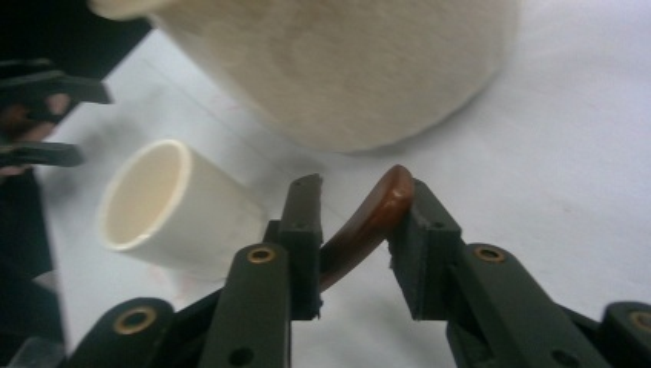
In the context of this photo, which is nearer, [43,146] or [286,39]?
[286,39]

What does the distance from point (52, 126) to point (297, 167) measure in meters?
0.29

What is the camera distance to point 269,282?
63 millimetres

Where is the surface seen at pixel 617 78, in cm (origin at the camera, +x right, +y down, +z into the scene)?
(13.6, -4.8, 15.3)

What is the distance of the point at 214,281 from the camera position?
0.682 ft

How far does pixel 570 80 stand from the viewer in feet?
0.54

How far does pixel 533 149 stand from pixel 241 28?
13.9 cm

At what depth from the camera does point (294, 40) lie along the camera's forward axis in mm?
115

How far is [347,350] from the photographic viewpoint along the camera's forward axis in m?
0.15

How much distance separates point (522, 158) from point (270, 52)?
0.406 feet

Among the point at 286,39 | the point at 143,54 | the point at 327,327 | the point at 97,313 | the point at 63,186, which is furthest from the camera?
the point at 143,54

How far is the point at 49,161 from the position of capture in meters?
0.27

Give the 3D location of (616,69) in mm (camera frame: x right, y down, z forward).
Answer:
(137, -53, 156)

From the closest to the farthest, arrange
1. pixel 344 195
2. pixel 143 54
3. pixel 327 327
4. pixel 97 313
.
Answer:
1. pixel 327 327
2. pixel 344 195
3. pixel 97 313
4. pixel 143 54

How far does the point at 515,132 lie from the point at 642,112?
0.157ft

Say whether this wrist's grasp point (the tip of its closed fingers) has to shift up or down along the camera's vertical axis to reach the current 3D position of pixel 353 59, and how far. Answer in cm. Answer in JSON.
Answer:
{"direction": "up", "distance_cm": 5.2}

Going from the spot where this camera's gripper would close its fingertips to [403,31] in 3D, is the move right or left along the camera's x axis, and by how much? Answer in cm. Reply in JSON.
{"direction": "right", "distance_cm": 1.9}

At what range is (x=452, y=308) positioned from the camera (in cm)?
7.4

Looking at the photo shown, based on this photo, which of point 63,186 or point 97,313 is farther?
point 63,186

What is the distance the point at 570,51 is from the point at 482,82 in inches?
2.09

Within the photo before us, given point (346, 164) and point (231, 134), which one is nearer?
point (346, 164)

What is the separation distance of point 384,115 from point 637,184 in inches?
4.09

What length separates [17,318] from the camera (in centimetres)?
41.8

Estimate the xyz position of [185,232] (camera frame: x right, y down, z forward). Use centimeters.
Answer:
(-6.7, 2.3, 15.9)

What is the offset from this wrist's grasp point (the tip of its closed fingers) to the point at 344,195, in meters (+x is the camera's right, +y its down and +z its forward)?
(0.003, 0.000, 0.082)

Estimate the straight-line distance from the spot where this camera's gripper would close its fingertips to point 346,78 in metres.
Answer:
0.05

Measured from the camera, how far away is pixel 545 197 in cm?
14.5
